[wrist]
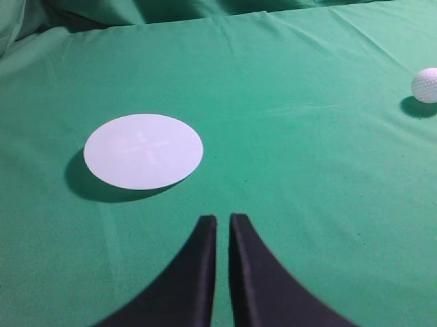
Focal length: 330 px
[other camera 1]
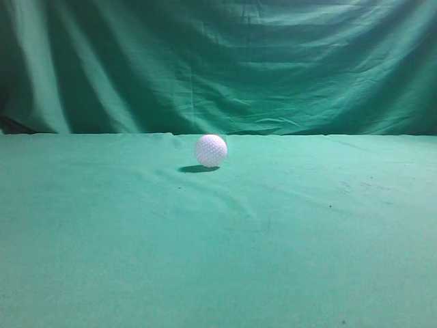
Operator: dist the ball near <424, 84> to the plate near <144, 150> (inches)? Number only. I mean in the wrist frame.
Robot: 12.4
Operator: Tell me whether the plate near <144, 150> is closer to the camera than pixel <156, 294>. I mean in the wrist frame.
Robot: nope
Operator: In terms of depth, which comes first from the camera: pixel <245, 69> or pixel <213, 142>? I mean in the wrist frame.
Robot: pixel <213, 142>
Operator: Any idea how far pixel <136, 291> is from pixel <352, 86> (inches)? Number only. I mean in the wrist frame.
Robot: 14.0
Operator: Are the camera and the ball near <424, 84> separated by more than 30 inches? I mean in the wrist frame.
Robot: nope
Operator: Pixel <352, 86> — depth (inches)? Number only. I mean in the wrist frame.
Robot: 17.2
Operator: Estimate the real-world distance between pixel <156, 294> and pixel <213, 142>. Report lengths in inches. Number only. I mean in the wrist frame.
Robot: 11.5
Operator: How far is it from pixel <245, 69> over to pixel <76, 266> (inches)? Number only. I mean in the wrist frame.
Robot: 13.6
